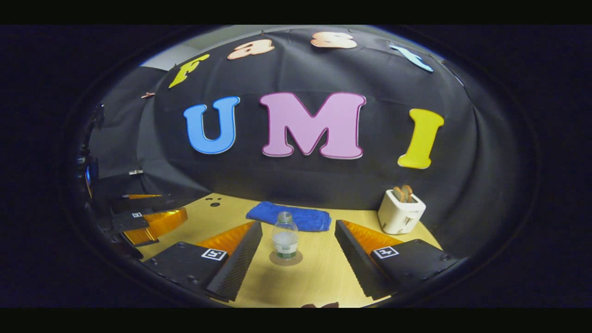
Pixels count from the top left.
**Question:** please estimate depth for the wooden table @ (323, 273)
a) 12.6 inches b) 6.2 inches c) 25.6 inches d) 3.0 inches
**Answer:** a

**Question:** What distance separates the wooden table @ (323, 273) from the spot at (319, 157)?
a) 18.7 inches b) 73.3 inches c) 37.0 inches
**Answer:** a

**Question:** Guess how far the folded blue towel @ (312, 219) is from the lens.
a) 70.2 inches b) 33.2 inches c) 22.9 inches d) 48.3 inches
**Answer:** c

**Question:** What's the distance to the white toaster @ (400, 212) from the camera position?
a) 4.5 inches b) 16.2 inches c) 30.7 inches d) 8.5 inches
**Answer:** b

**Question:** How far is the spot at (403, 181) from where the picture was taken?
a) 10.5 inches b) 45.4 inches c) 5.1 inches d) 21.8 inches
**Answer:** d

